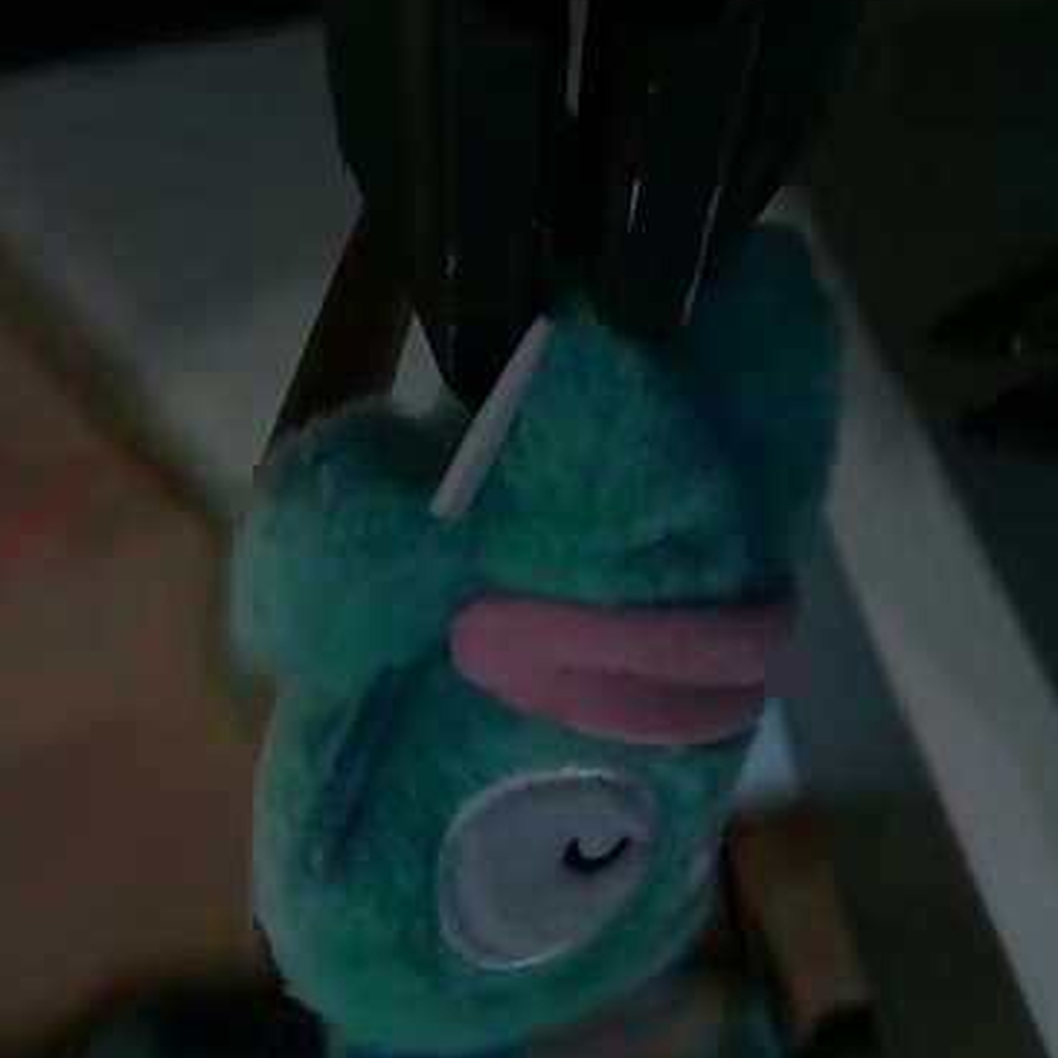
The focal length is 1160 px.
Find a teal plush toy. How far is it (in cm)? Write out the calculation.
Location: (527, 678)
Edge pixels: (234, 571), (754, 720)
Span in the image = √((754 − 234)² + (720 − 571)²) = 541 px
Real span ≈ 5.0 cm
Depth = focal length × real span ÷ span in the image = 1160 × 5.0 ÷ 541 = 10.7 cm
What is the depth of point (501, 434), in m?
0.092
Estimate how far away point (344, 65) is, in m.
0.071
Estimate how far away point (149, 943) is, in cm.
31.1
